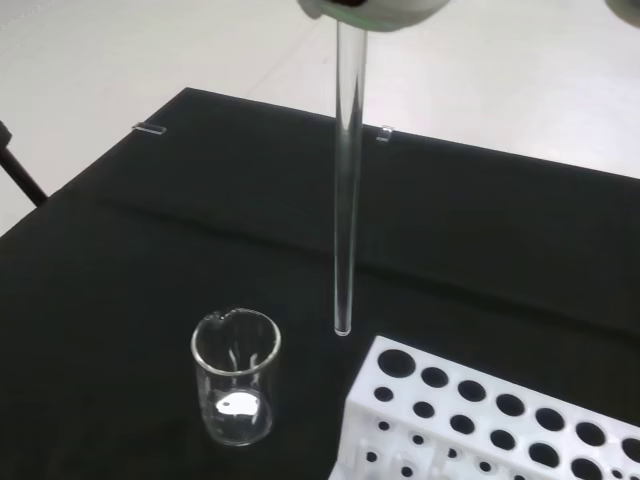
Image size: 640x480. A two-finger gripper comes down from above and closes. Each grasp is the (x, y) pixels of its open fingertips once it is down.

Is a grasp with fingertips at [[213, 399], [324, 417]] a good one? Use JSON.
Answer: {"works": false, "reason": "finger_hits_object"}

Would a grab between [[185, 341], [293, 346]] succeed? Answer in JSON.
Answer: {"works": true}

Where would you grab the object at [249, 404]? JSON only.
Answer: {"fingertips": [[180, 368], [293, 358]]}

